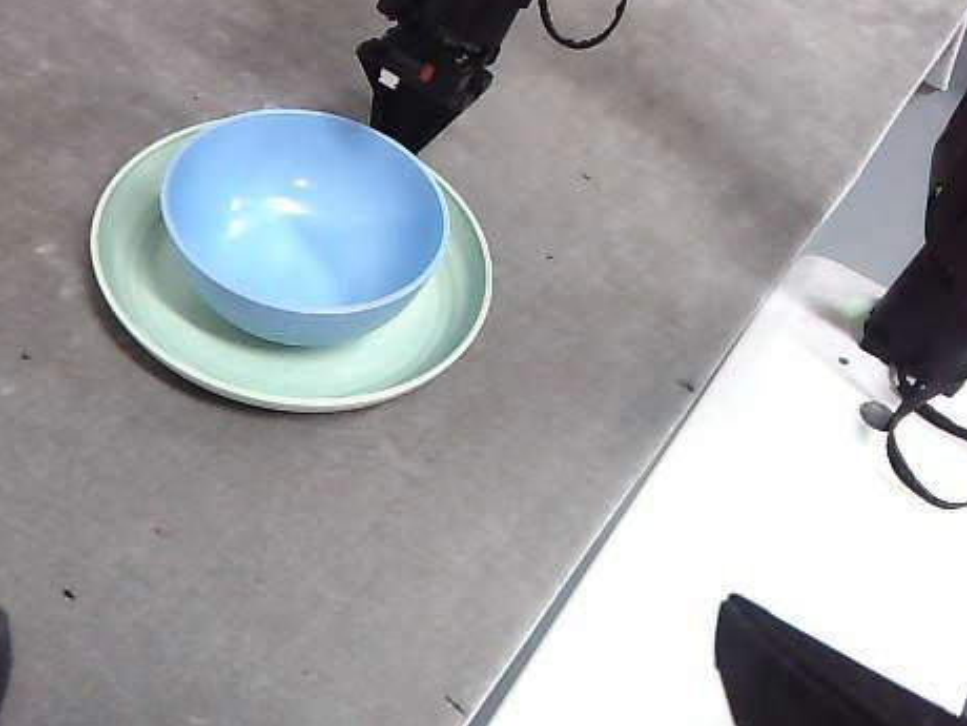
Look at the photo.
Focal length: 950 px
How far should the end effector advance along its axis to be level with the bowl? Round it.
It's 40 centimetres.

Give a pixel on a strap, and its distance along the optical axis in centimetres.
(896, 453), 48 centimetres

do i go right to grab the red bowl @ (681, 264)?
I can't see the red bowl here.

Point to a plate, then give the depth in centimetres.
(152, 301), 46 centimetres

